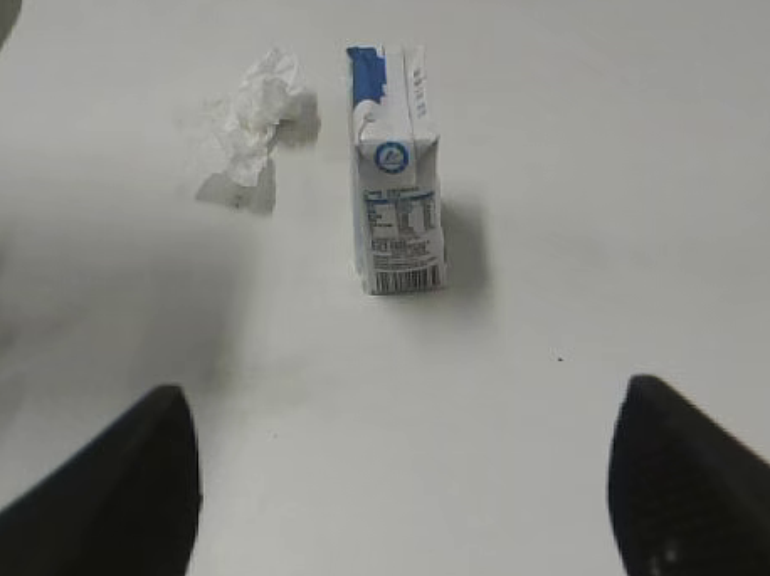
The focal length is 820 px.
- object length the milk: 10.9 cm
- width across the milk: 3.3 cm
